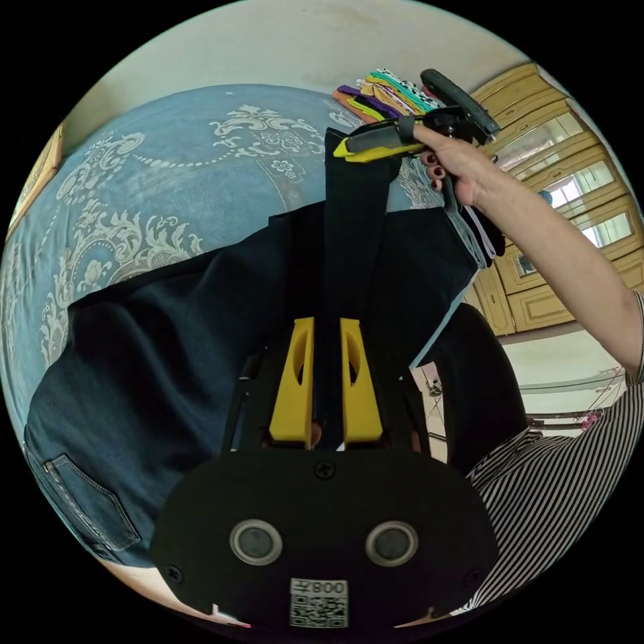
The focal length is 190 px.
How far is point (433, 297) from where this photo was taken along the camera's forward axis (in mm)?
424

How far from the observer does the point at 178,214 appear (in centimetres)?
22.5

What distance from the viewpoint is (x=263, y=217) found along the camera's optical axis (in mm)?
289

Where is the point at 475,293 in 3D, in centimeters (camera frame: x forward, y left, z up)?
(172.2, -171.9, 39.3)

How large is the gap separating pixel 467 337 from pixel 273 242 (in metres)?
0.564

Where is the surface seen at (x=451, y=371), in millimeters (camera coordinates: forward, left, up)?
(490, -383, -133)

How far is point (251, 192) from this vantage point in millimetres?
288

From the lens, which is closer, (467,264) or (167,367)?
(167,367)

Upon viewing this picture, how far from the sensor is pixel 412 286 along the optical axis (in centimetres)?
40.1

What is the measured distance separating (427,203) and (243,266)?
0.726 meters

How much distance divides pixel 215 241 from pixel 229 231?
2.9 cm

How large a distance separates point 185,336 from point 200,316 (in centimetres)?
3.2

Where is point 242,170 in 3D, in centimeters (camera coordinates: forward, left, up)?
(28.6, 17.2, 32.8)

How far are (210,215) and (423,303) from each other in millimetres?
471

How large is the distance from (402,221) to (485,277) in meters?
1.902

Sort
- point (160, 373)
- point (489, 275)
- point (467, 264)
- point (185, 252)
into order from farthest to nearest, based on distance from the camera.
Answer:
point (489, 275) > point (467, 264) > point (185, 252) > point (160, 373)

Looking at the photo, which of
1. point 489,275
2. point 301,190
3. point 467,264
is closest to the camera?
point 301,190

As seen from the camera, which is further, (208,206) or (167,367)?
(208,206)

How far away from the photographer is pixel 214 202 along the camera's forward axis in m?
0.255

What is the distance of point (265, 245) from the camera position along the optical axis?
0.740ft

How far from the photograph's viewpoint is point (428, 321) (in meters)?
0.402

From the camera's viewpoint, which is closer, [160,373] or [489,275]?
[160,373]

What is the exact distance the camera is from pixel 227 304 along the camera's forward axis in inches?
7.75
